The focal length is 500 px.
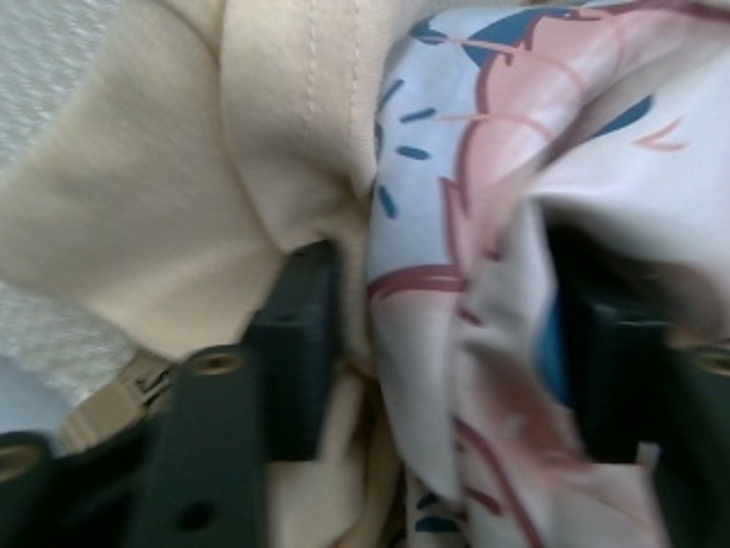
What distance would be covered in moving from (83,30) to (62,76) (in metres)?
0.016

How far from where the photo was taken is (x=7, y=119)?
124 mm

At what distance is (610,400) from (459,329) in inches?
1.04

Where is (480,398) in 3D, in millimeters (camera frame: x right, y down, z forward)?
(21, 23, 89)

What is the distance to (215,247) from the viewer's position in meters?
0.104

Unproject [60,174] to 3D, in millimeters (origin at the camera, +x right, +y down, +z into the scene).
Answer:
(-70, -23, 115)

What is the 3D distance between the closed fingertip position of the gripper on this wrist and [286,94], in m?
0.053

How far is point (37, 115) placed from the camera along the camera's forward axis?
0.127 meters

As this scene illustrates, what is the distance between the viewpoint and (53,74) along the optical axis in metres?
0.132

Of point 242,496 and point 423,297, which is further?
point 423,297

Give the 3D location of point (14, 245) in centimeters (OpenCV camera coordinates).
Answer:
(-7.8, -0.6, 11.2)

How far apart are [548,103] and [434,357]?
1.95 inches

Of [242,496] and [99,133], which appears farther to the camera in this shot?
[99,133]

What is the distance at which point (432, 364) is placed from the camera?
8.8 cm

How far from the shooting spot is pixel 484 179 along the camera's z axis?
0.086 meters

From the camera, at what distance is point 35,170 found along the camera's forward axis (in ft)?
0.374

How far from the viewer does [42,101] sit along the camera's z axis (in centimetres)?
12.8

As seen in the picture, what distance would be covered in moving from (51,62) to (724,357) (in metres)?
0.163

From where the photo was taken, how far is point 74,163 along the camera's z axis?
0.116 meters

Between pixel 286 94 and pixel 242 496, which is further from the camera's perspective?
pixel 286 94

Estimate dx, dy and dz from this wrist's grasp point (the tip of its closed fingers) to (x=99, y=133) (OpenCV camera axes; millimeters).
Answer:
(-77, -39, 4)

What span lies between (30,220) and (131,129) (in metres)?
0.030

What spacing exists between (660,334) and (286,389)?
5.7 cm
